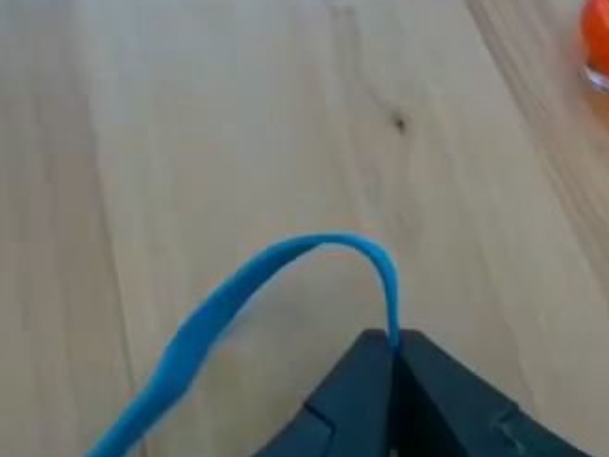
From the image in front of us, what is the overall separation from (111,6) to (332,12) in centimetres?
5.2

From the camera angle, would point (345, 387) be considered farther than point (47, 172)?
No

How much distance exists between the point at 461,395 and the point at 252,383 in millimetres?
46

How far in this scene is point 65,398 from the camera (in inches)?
4.12

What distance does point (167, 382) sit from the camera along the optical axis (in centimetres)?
10.7

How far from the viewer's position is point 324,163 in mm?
132

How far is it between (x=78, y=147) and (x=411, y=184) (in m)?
0.071

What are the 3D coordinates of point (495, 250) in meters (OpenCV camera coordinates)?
(0.042, 0.005, 0.128)

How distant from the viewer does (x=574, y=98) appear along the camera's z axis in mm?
149

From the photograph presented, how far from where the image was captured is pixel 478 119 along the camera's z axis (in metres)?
0.142

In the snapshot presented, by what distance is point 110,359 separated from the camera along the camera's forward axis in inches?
4.27

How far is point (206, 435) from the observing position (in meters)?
0.105

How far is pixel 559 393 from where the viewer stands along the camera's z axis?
0.382 feet

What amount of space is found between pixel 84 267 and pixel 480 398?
0.077m

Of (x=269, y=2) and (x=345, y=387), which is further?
(x=269, y=2)

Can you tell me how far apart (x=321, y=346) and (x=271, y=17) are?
8.1cm

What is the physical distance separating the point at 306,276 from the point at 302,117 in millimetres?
38

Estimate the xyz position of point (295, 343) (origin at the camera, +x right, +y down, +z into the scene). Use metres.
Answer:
(-0.002, 0.022, 0.115)

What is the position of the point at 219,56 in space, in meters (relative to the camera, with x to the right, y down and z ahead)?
(-0.019, -0.039, 0.140)

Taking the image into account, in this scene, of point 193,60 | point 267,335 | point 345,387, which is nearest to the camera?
point 345,387

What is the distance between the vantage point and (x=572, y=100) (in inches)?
5.83

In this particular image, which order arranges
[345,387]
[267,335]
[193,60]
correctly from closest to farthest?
[345,387] < [267,335] < [193,60]

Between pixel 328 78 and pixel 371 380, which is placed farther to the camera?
pixel 328 78
